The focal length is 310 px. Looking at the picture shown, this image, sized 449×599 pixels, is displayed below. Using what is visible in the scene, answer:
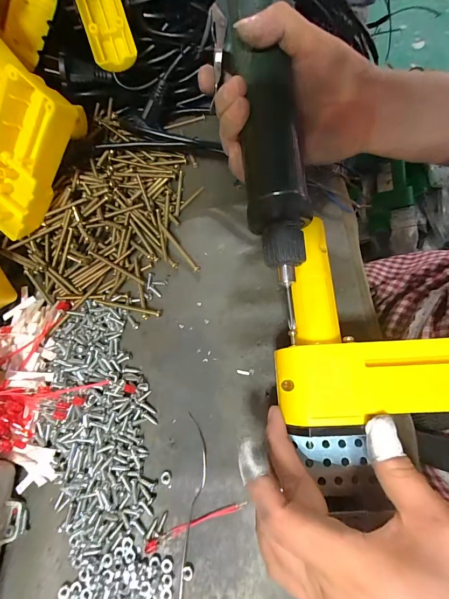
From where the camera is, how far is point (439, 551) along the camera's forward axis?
0.440 feet

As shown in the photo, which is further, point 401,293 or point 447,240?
point 447,240

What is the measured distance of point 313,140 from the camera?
21.8cm

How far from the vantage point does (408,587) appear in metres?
0.126

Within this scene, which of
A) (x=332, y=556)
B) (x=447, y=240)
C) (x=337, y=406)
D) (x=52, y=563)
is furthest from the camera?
(x=447, y=240)

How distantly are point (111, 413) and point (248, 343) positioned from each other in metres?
0.115

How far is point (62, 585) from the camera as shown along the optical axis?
0.648 feet

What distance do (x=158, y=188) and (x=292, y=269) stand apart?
16.6 centimetres

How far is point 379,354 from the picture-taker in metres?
0.189

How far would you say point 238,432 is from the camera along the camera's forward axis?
0.224 meters

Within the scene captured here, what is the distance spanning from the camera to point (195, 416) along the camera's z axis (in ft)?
0.753

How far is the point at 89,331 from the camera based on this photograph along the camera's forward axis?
252mm

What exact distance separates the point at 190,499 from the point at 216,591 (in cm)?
5.1

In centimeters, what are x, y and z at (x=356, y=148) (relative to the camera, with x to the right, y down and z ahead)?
(9.5, -10.9, 22.2)

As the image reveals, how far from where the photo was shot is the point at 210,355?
0.245 metres

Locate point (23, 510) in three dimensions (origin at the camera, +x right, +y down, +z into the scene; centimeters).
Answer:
(-13.9, 14.6, 21.3)

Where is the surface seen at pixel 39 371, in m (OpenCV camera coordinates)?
(-0.140, 0.055, 0.233)

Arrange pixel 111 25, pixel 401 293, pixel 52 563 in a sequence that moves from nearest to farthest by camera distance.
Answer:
pixel 52 563, pixel 111 25, pixel 401 293

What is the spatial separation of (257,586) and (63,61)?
43.3cm

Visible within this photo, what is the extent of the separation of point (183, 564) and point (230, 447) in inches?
2.91

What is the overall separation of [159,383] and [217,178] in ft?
0.688

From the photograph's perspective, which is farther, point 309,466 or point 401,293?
point 401,293

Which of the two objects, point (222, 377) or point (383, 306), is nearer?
point (222, 377)
